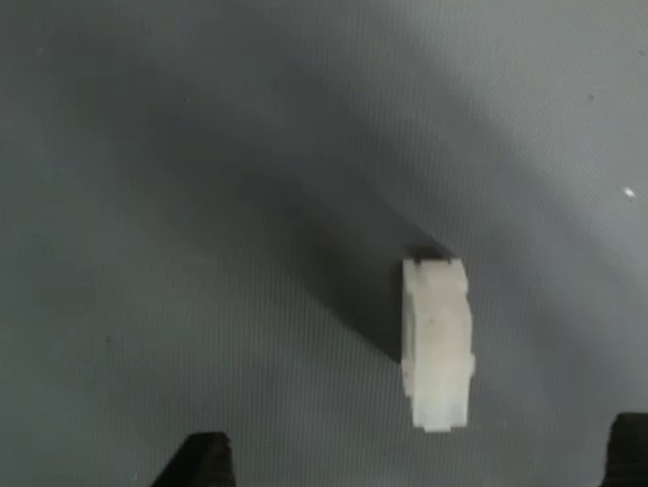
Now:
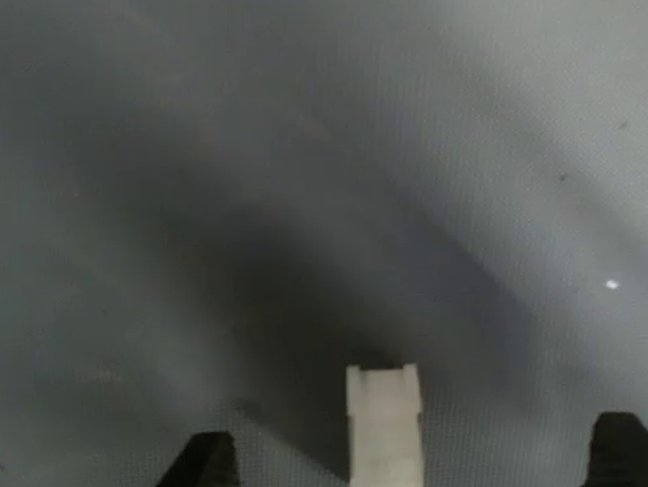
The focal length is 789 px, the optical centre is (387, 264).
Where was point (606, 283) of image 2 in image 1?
[625, 191]
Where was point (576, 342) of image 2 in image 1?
[598, 242]
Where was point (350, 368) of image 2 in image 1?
[406, 261]
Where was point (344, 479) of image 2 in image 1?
[395, 364]
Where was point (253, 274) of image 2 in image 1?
[330, 177]
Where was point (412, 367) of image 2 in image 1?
[459, 261]
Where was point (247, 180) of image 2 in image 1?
[329, 95]
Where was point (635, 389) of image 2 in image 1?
[646, 284]
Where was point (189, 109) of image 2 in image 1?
[285, 32]
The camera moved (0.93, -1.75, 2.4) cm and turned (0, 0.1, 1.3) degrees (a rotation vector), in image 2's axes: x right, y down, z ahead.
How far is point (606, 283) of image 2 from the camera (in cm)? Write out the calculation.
Match in image 1: (625, 191)
Lens distortion: small
With the camera's turn undone = (625, 191) rotated by (0, -0.1, -1.3) degrees = (622, 186)
Parallax in y = 186 - 283 = -97 px
Pixels from centre = 186 - 264 = -78 px
Depth = (focal length * move down - pixels from centre * move ahead) / parallax = (789 * (-1.75) - (-78) * 2.4) / (-97) = (-1380.75 - (-187.2)) / (-97) = -1193.55 / (-97) = 12.3 cm
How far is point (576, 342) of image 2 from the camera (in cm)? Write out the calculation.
Match in image 1: (598, 242)
Lens distortion: small
With the camera's turn undone = (598, 242) rotated by (0, -0.1, -1.3) degrees = (596, 237)
Parallax in y = 237 - 342 = -105 px
Pixels from centre = 237 - 264 = -27 px
Depth = (focal length * move down - pixels from centre * move ahead) / parallax = (789 * (-1.75) - (-27) * 2.4) / (-105) = (-1380.75 - (-64.8)) / (-105) = -1315.95 / (-105) = 12.5 cm
